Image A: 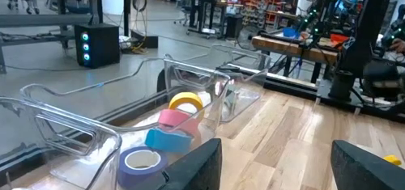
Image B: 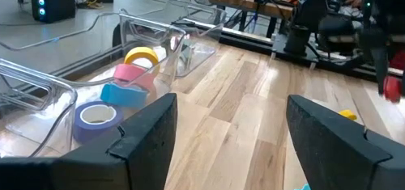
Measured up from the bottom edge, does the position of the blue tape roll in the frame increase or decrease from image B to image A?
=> Decrease.
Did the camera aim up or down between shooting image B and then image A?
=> Up.
